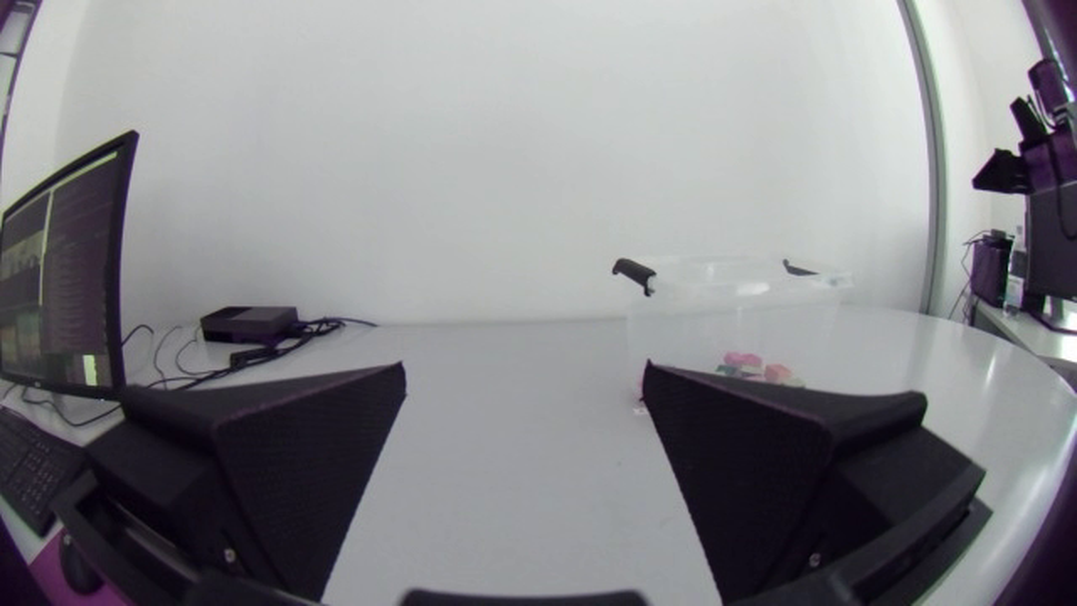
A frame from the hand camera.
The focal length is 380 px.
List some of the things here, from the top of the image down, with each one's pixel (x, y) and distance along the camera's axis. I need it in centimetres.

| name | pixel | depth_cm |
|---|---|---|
| clear plastic box | [749, 318] | 32.7 |
| small black box | [229, 324] | 65.3 |
| pink object | [776, 372] | 35.1 |

